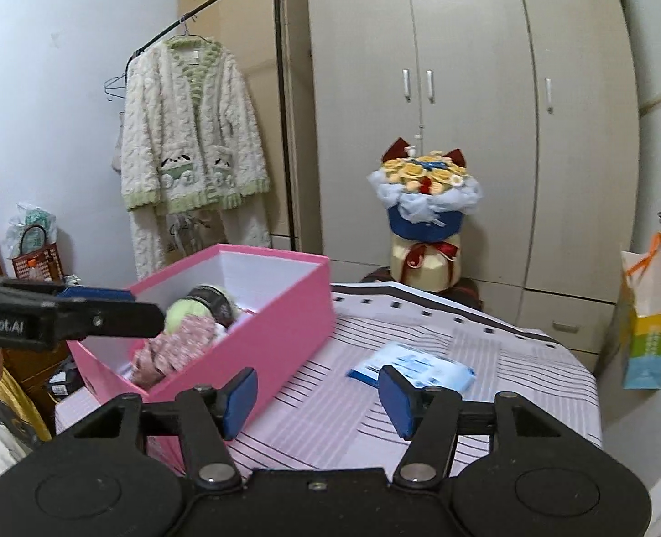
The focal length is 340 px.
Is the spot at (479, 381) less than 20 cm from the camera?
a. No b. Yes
a
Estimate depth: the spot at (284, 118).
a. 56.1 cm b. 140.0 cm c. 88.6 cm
c
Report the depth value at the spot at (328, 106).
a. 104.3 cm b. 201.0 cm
a
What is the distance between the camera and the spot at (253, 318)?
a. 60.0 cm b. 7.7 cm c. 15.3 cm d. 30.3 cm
d
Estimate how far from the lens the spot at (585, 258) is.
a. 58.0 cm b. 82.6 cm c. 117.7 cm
b
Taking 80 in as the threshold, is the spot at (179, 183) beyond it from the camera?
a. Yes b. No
b
